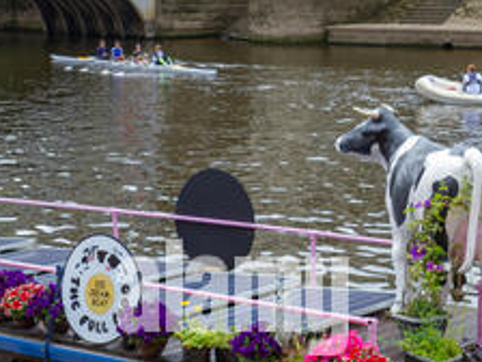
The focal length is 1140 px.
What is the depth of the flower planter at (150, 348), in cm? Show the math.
Edge pixels: (136, 348), (165, 347)
Actual size ≈ 24.5 cm
Apparent size = √((165 − 136)² + (348 − 347)²) = 29 px
Depth = focal length × actual size / apparent size = 1140 × 24.5 / 29 = 963.1 cm
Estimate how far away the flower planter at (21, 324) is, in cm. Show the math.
Edge pixels: (8, 324), (37, 324)
Actual size ≈ 26.3 cm
Apparent size = 37 − 8 = 29 px
Depth = focal length × actual size / apparent size = 1140 × 26.3 / 29 = 1033.9 cm
